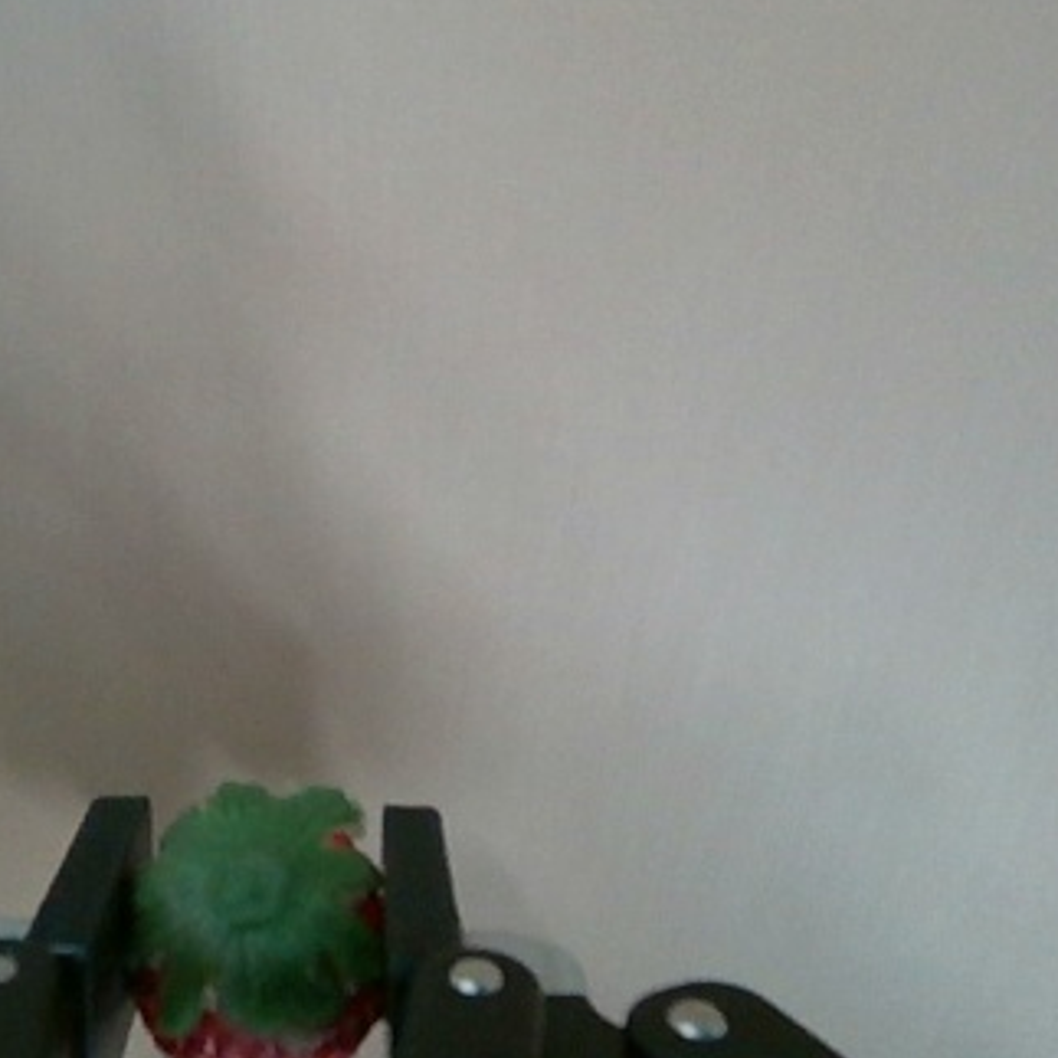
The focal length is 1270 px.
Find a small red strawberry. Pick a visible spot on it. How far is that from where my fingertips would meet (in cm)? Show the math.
Where the fingertips would meet: at (264, 926), depth ≈ 16.4 cm
Small red strawberry: at (257, 951), depth ≈ 12.6 cm
Ahead = object depth − fingertip depth = 12.6 − 16.4 = -3.8 cm
Right of the fingertips ≈ 0.2 cm
Down from the fingertips ≈ -1.2 cm
Total distance = √(ahead² + right² + down²) = √((-3.8)² + 0.2² + (-1.2)²) = 4.0 cm
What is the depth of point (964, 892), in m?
0.18
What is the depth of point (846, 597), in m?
0.18
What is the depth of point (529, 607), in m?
0.18
